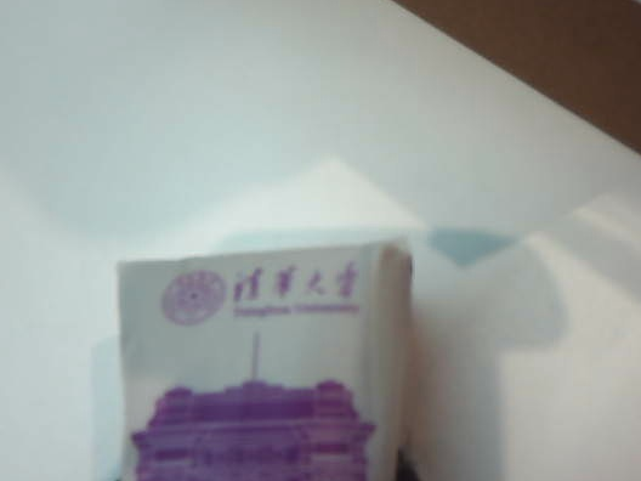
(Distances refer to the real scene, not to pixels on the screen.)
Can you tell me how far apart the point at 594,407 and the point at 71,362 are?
4.25 inches

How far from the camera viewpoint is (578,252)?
0.12m

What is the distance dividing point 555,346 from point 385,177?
5.3cm

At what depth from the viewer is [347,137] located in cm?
13.7

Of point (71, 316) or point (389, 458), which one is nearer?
point (389, 458)

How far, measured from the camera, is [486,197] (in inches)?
5.04

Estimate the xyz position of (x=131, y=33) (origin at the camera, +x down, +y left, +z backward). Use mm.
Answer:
(-58, 53, -155)

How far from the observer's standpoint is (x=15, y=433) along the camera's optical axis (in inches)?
4.52

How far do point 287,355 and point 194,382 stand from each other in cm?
1.5

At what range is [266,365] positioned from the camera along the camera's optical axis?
0.273 ft

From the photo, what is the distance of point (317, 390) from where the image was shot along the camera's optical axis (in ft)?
0.26

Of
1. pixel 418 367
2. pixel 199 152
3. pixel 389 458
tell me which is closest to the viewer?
pixel 389 458

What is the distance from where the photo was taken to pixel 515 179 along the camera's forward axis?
12.9cm

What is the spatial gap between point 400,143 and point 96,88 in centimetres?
8.2

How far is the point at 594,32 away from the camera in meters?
0.12

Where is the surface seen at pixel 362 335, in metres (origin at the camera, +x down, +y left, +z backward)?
(0.014, -0.006, -0.082)

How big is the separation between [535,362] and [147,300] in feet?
0.25

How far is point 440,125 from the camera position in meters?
0.14

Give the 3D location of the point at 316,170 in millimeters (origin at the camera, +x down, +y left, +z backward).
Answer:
(-17, 1, -134)

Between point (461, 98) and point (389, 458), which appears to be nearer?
point (389, 458)

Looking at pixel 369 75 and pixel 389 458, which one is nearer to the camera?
pixel 389 458

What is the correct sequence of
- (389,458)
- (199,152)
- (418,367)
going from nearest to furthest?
(389,458), (418,367), (199,152)
